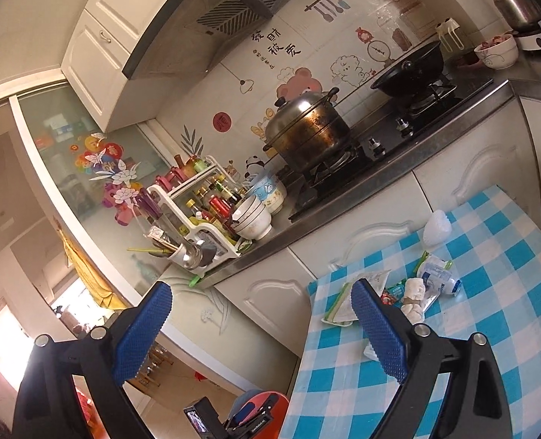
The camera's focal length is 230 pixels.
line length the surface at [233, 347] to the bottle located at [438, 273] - 88 centimetres
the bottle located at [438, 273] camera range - 34 centimetres
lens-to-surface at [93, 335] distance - 6 centimetres
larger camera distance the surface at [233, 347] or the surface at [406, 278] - The surface at [233, 347]
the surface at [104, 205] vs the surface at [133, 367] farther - The surface at [104, 205]
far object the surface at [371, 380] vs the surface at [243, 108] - The surface at [243, 108]
